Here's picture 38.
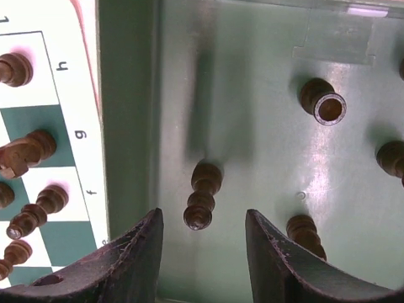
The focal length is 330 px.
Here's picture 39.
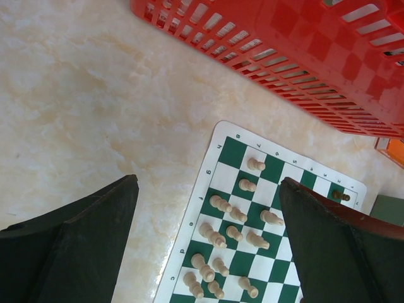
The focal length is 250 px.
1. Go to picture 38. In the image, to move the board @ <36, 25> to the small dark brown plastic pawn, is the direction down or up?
down
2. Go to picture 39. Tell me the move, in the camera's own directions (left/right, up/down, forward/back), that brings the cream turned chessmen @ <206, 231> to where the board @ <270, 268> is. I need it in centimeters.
right by 9.9 / down by 7.8 / forward by 6.1
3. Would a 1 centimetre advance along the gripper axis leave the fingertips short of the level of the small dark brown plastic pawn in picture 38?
yes
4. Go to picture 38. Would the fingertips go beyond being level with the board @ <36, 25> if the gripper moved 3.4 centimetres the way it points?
no
